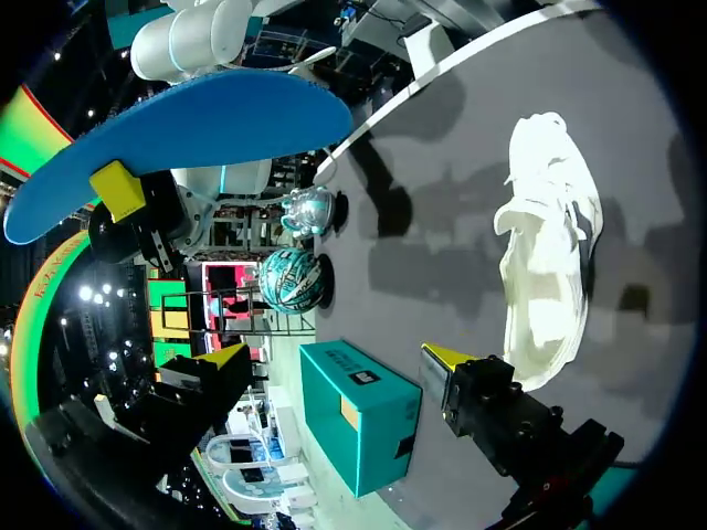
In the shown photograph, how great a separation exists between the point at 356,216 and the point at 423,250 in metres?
0.273

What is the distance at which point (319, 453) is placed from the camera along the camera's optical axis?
125.66 inches

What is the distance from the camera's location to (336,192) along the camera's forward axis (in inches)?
29.76

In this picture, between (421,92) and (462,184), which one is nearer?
(462,184)

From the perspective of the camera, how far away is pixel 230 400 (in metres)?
0.072

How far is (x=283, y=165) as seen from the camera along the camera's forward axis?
2.443 metres

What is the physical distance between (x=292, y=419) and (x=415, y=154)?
5.640 m

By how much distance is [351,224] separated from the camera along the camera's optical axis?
2.168 ft

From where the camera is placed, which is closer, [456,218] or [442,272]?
[456,218]

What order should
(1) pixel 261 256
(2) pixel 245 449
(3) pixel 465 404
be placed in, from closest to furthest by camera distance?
(3) pixel 465 404 < (1) pixel 261 256 < (2) pixel 245 449

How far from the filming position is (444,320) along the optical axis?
36.0cm

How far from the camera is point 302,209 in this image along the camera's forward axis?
0.678 metres

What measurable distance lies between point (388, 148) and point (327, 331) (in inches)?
24.98

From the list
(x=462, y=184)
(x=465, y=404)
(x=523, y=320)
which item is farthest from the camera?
(x=462, y=184)

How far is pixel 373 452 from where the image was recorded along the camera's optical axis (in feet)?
1.123

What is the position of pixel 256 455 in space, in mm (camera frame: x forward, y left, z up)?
(4046, 2220, -4764)

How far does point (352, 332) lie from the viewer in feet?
2.125

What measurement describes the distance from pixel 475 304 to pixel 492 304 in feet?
0.097

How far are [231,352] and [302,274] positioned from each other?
0.629m

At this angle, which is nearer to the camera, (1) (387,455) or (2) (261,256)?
(1) (387,455)

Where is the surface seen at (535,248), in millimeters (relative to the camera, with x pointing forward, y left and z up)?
(152, -162, 13)

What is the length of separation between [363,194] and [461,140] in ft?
1.050

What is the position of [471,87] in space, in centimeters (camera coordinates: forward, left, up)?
(26.8, -21.2, 29.9)
